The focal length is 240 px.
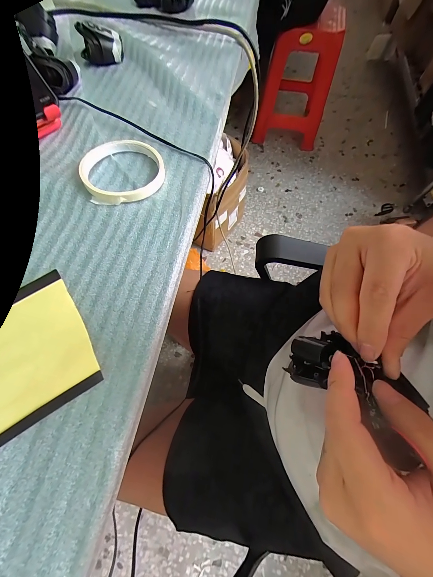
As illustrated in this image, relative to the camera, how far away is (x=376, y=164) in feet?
4.333

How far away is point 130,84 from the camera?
0.338 metres

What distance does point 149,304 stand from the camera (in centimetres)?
20.3

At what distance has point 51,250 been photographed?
0.226 meters

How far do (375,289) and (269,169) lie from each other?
1372 mm

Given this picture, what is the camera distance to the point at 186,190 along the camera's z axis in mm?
255

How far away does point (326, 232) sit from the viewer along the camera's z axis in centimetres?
114.3

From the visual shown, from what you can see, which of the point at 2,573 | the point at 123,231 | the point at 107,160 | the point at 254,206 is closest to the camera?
the point at 2,573

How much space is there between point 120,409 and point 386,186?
5.220 feet

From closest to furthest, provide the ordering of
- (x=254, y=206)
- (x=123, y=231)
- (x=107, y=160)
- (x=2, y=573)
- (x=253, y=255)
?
(x=2, y=573) → (x=123, y=231) → (x=107, y=160) → (x=253, y=255) → (x=254, y=206)

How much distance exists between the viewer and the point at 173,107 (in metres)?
0.314

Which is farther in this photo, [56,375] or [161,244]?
[161,244]

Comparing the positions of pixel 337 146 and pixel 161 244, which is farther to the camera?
pixel 337 146

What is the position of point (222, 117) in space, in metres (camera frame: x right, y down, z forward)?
(0.008, -0.230, 0.317)

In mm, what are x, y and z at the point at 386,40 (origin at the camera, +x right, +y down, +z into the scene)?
(1155, -1688, 1602)

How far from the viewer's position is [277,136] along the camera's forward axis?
1.471 meters

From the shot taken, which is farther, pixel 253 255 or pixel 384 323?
pixel 253 255

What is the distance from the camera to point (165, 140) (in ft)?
0.945

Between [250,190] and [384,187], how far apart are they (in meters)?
0.711

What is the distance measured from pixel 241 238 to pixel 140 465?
96.7 centimetres

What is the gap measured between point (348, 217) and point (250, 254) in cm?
55.4

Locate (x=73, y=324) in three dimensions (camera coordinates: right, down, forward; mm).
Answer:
(-116, 29, 190)

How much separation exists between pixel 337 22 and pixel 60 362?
163.4 centimetres
